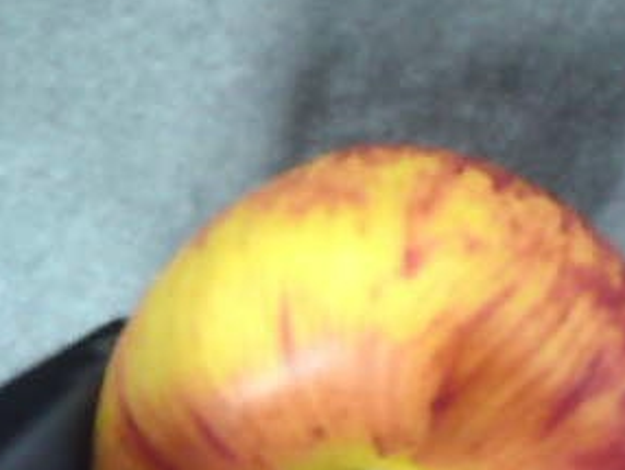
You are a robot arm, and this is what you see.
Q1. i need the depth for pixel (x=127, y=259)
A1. The picture puts pixel (x=127, y=259) at a depth of 16.6 centimetres.

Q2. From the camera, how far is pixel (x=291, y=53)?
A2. The z-distance from the camera to pixel (x=291, y=53) is 15.6 centimetres.

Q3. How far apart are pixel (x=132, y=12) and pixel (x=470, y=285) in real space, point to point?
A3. Taking depth into account, pixel (x=132, y=12) and pixel (x=470, y=285) are 8.7 centimetres apart.

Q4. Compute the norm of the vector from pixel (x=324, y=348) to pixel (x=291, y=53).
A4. The vector from pixel (x=324, y=348) to pixel (x=291, y=53) has a length of 7.1 centimetres.

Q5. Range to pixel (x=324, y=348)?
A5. The camera is separated from pixel (x=324, y=348) by 9.7 centimetres.

